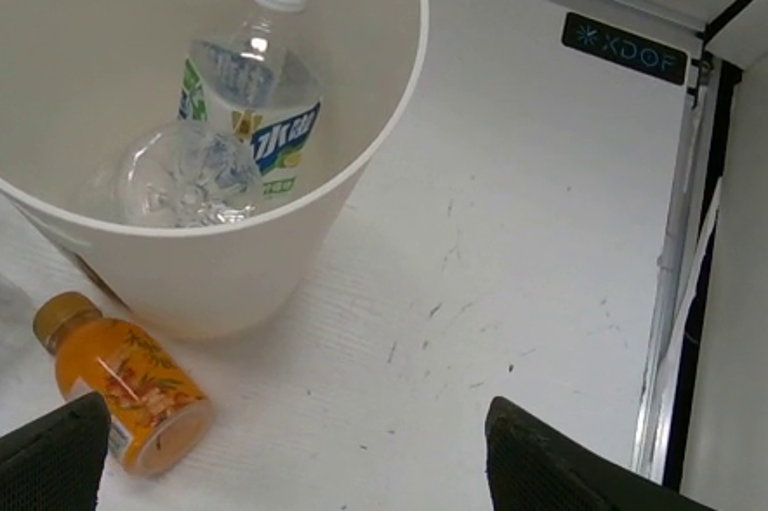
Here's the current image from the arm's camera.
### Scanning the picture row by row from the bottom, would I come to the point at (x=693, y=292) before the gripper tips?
No.

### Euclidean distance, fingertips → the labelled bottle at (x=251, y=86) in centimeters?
The Euclidean distance from the gripper fingertips to the labelled bottle at (x=251, y=86) is 24.0 centimetres.

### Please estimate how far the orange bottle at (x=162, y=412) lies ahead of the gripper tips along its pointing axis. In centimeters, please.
In the gripper's forward direction, the gap from the tips to the orange bottle at (x=162, y=412) measures 12.6 centimetres.

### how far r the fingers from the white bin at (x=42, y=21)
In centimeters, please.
From the fingertips, the distance to the white bin at (x=42, y=21) comes to 26.1 centimetres.

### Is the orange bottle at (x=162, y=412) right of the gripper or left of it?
Compared with the jaws, the orange bottle at (x=162, y=412) is off to the left.

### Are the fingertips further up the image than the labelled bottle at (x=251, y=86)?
No.

